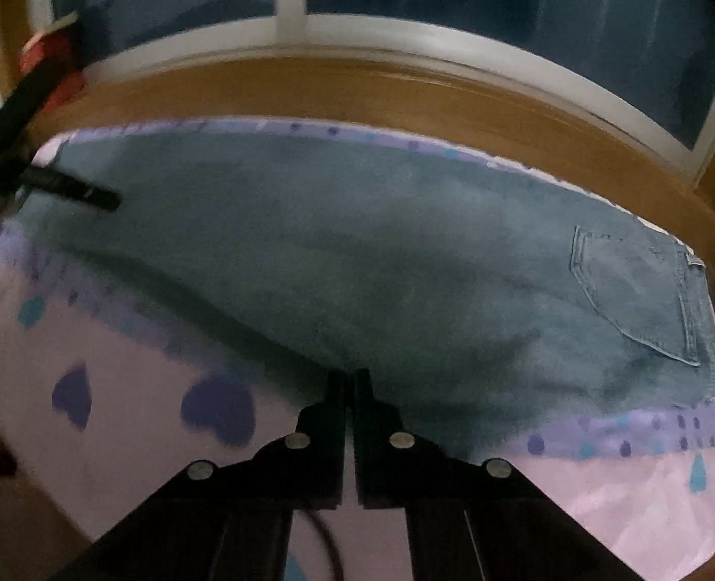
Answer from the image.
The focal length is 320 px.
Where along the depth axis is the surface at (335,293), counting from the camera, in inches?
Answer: About 6.6 inches
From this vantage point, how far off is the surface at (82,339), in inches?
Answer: About 5.8 inches
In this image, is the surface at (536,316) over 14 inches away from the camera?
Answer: No
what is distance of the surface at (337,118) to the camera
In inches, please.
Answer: About 12.2 inches
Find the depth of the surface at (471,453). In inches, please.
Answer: About 5.2 inches
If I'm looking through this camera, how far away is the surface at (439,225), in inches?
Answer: About 7.7 inches
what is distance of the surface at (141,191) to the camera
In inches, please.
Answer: About 8.8 inches
